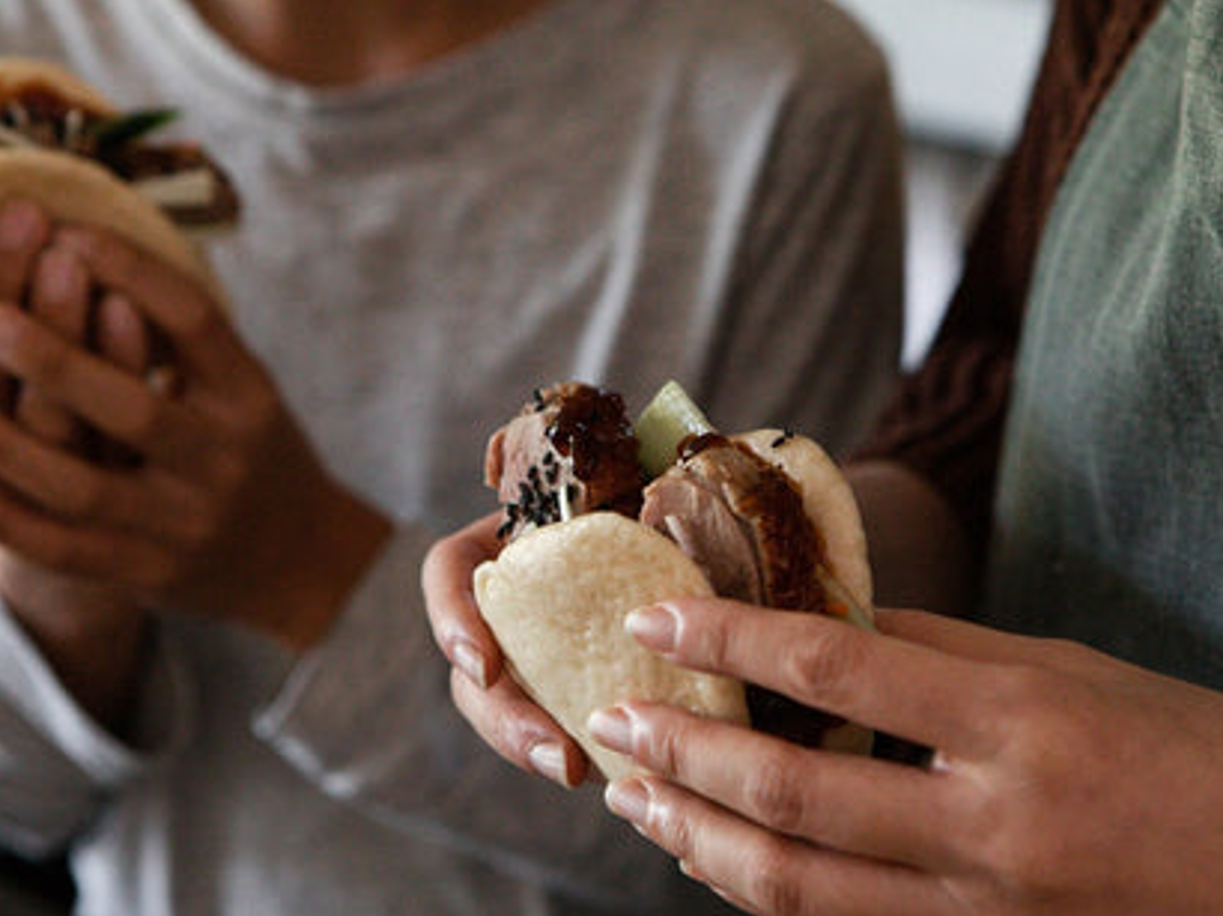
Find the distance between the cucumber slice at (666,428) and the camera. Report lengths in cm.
about 42.6 centimeters
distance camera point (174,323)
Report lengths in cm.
about 56.9 centimeters
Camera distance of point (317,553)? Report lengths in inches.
about 24.6 inches
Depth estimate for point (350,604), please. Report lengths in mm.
about 613 millimeters
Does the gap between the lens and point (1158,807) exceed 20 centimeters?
yes
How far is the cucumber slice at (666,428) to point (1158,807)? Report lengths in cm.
about 14.3 centimeters
